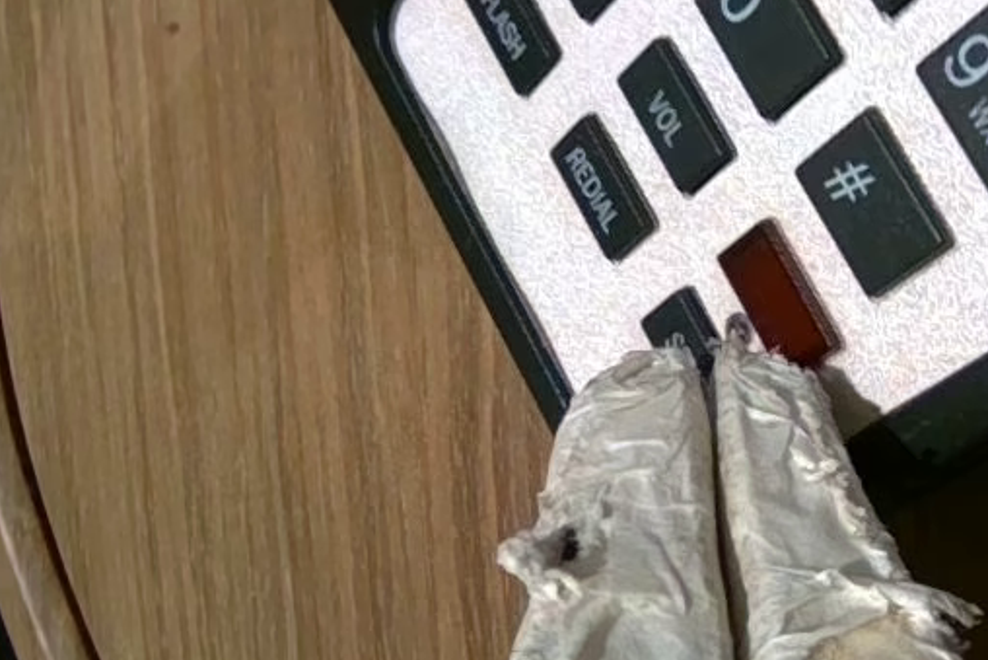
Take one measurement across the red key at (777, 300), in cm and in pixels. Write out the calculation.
True span ≈ 1.5 cm
Edges: (743, 237), (814, 367)
Apparent span = √((814 − 743)² + (367 − 237)²) = 148 px
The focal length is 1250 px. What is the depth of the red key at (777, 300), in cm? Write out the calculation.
Distance from the camera = focal length × true span ÷ apparent span = 1250 × 1.5 ÷ 148 = 12.7 cm
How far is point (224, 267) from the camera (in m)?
0.228
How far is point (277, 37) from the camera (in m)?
0.211
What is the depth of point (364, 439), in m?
0.214
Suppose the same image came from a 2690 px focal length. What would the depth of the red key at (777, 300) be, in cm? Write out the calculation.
Distance from the camera = focal length × true span ÷ apparent span = 2690 × 1.5 ÷ 148 = 27.3 cm
